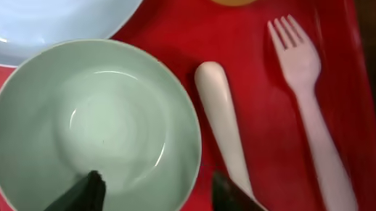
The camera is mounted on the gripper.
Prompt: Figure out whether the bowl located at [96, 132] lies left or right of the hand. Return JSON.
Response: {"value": "left"}

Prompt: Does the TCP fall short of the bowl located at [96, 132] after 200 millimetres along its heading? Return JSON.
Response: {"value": false}

